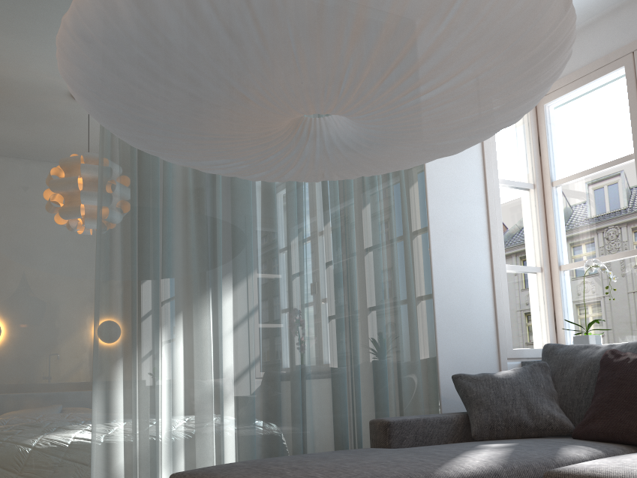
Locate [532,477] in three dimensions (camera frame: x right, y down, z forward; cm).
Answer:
(73, 81, 219)

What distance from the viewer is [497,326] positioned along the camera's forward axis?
3.80m

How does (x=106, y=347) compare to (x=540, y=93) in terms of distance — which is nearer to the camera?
(x=540, y=93)

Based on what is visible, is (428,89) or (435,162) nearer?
(428,89)

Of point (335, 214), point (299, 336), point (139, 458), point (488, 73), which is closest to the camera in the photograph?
point (488, 73)

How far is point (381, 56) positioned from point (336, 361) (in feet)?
6.33

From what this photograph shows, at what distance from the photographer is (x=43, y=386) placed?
8.33 ft

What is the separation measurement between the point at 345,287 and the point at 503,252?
3.77 feet

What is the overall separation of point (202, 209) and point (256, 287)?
430 millimetres

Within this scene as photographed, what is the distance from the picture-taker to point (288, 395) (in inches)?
120

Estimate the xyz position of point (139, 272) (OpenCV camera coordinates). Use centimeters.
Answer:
(-76, 15, 283)

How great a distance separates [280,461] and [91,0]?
1677 millimetres

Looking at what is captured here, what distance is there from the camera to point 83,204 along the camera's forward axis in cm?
278

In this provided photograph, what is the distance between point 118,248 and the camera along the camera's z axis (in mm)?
2809

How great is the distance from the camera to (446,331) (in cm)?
362

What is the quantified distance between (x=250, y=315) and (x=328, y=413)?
613 mm

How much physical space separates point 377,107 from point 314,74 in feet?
0.81

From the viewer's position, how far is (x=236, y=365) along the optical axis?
2960 millimetres

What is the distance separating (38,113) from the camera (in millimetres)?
2769

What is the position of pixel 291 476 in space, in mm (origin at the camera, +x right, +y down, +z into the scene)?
(-86, 755, 2050)

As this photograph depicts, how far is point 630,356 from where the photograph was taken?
112 inches

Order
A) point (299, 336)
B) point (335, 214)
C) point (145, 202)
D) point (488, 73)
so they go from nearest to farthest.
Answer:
point (488, 73) → point (145, 202) → point (299, 336) → point (335, 214)
